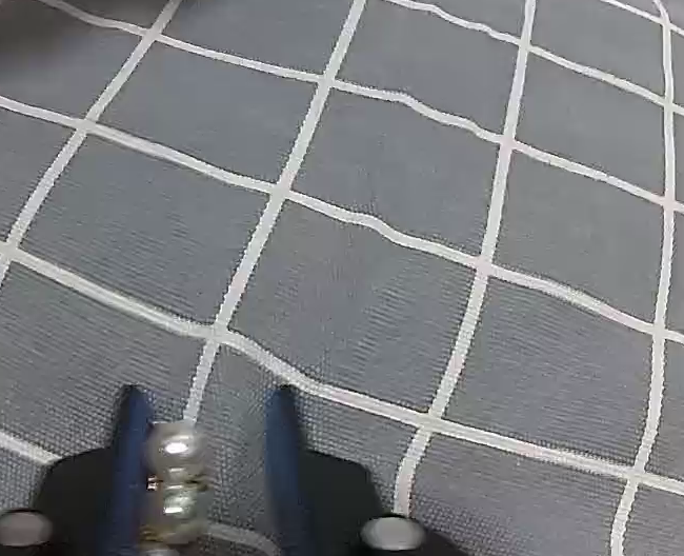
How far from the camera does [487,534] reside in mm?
117

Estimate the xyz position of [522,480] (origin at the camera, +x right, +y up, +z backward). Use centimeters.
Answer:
(3.7, -4.0, -12.3)

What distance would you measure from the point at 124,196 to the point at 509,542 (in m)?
0.109

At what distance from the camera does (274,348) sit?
5.00 inches

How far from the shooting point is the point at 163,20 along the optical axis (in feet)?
0.535

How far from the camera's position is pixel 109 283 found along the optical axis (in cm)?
12.7

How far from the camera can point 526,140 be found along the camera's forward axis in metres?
0.162

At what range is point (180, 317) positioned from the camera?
0.127 meters

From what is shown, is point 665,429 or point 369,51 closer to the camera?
point 665,429

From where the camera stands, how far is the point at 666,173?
0.166m

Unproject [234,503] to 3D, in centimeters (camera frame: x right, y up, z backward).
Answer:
(-1.8, -4.1, -11.2)

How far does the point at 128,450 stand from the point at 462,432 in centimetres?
6.5

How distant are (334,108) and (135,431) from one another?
9.3 centimetres

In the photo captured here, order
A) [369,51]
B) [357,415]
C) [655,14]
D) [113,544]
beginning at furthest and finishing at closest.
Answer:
[655,14], [369,51], [357,415], [113,544]

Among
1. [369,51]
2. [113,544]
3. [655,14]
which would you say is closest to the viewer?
[113,544]

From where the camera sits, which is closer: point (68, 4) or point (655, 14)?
point (68, 4)

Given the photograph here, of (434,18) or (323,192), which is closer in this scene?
(323,192)

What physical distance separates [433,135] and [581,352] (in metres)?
0.063

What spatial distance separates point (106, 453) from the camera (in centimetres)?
9.4

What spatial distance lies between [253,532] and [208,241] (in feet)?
0.200

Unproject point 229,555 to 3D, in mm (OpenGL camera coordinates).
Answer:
(-18, -50, -108)

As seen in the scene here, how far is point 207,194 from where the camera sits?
5.54 inches

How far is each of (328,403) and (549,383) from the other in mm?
48
